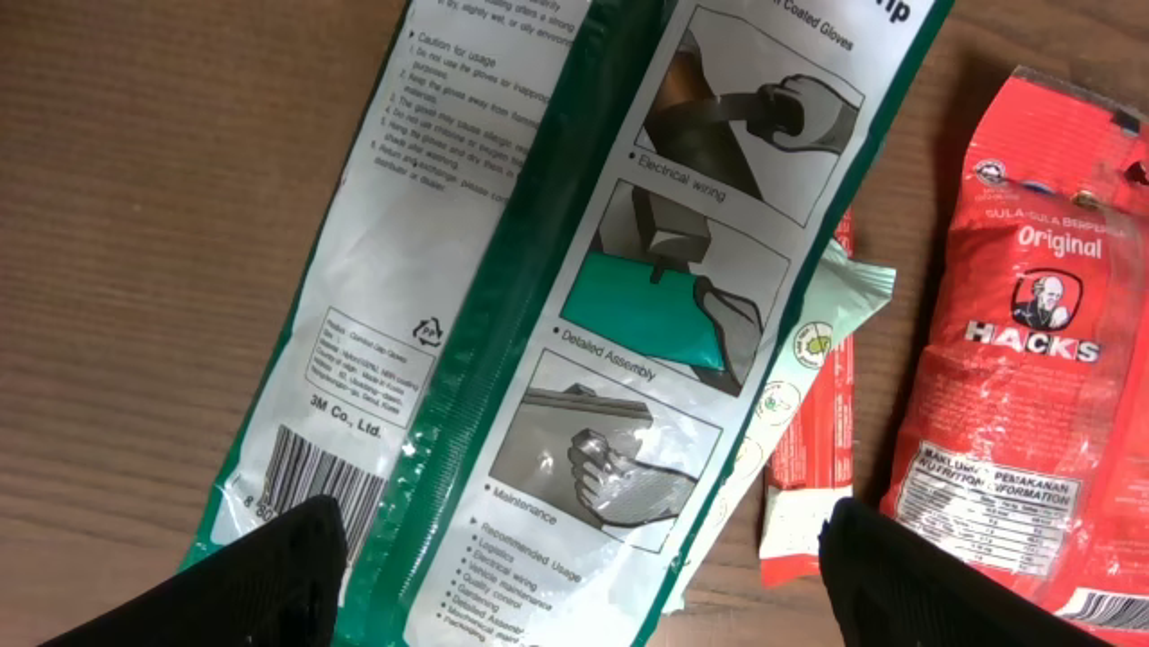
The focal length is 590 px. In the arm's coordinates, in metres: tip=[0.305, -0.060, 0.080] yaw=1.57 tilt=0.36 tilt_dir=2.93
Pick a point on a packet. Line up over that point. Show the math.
Packet: pixel (593, 324)
Where the gripper would land: (557, 430)
Error right in the image ≈ 0.009 m
Error up in the image ≈ 0.028 m
Image right, in the arm's axes = (cos(yaw), sin(yaw)) = (cos(1.57), sin(1.57)) = (0.001, 1.000)
Image up, in the arm's axes = (-sin(yaw), cos(yaw)) = (-1.000, 0.001)
Move = error right * image right + error up * image up = 0.009 * (0.001, 1.000) + 0.028 * (-1.000, 0.001) = (-0.028, 0.009) m
New position = tip + move = (0.305, -0.060) + (-0.028, 0.009) = (0.277, -0.051) m
Distance to move = sqrt((-0.028)^2 + 0.009^2) = 0.029 m
Lined up before moving (within 0.02 m)? 0.029 >= 0.02, so no
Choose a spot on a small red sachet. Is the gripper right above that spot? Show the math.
Small red sachet: pixel (808, 486)
Where the gripper would land: (557, 430)
Error right in the image ≈ 0.080 m
Error up in the image ≈ -0.026 m
Image right, in the arm's axes = (cos(yaw), sin(yaw)) = (cos(1.57), sin(1.57)) = (0.001, 1.000)
Image up, in the arm's axes = (-sin(yaw), cos(yaw)) = (-1.000, 0.001)
Move = error right * image right + error up * image up = 0.080 * (0.001, 1.000) + (-0.026) * (-1.000, 0.001) = (0.026, 0.080) m
New position = tip + move = (0.305, -0.060) + (0.026, 0.080) = (0.331, 0.020) m
Distance to move = sqrt(0.026^2 + 0.080^2) = 0.084 m
Lined up (within 0.02 m)? 0.084 >= 0.02, so no
